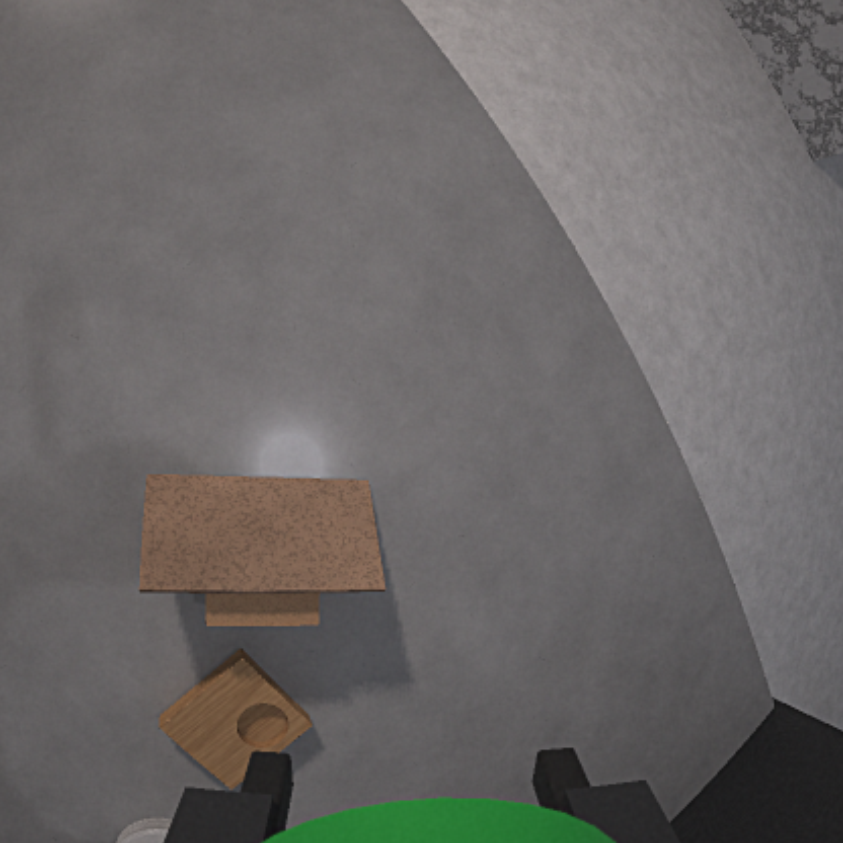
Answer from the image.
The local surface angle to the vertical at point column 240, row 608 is 90 degrees.
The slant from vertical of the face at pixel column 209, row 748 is 90 degrees.
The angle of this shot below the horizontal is 69 degrees.
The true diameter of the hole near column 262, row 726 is 4.2 centimeters.
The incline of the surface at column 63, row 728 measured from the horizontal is 0 degrees.
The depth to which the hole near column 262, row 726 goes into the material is 1.1 centimeters.
